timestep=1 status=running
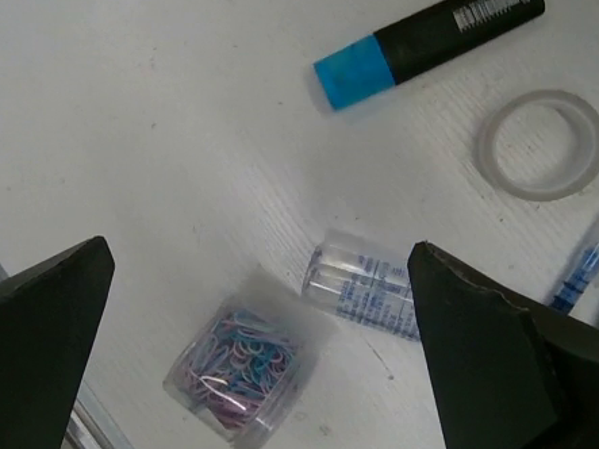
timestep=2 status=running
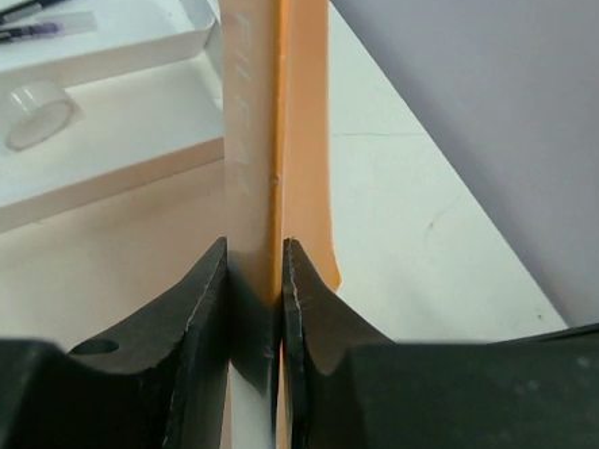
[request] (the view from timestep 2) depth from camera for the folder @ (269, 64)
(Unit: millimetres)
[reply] 101
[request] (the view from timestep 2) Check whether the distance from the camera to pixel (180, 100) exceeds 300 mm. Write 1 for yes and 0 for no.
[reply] 1
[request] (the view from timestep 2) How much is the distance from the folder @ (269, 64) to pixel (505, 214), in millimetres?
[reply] 467
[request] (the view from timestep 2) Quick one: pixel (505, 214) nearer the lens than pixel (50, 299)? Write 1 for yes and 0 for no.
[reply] 0
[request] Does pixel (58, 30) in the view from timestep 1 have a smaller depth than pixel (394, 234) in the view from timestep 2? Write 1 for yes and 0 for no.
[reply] 1
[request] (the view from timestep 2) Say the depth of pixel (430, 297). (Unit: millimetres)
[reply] 456
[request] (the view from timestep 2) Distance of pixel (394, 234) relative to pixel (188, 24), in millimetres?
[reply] 253
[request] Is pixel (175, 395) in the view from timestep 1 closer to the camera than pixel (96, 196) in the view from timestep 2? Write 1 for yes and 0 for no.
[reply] 1
